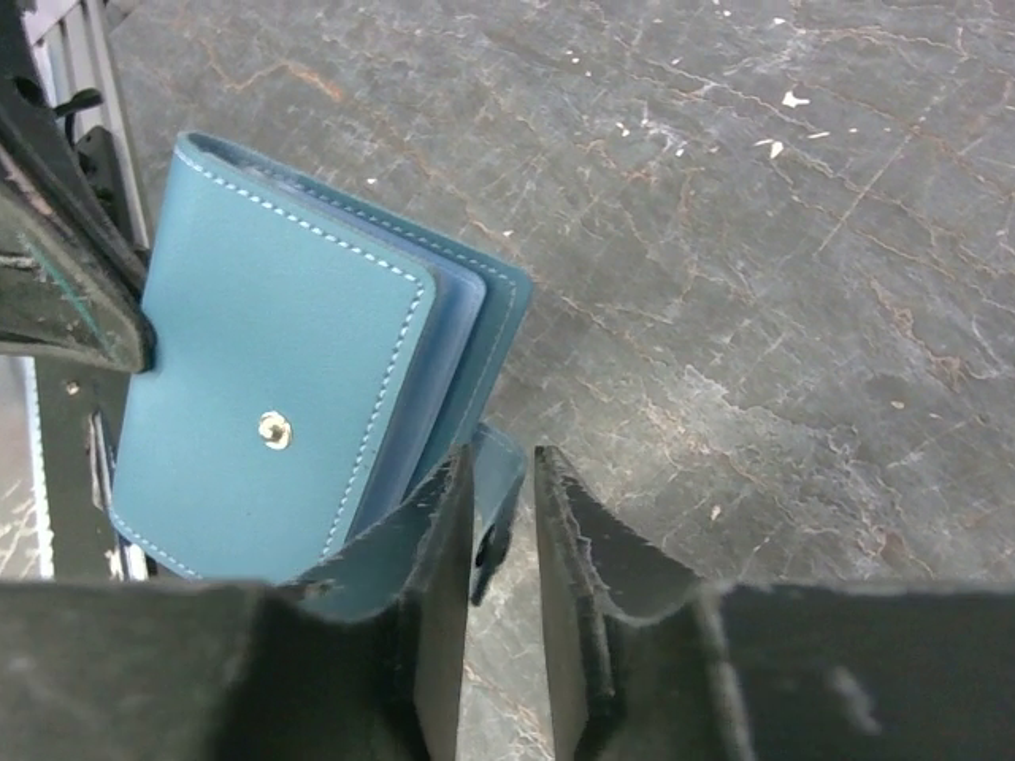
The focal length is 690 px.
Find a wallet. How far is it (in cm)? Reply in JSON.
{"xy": [333, 317], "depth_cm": 14.1}
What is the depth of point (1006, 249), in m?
0.24
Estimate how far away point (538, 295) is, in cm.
32.3
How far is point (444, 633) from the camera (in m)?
0.10
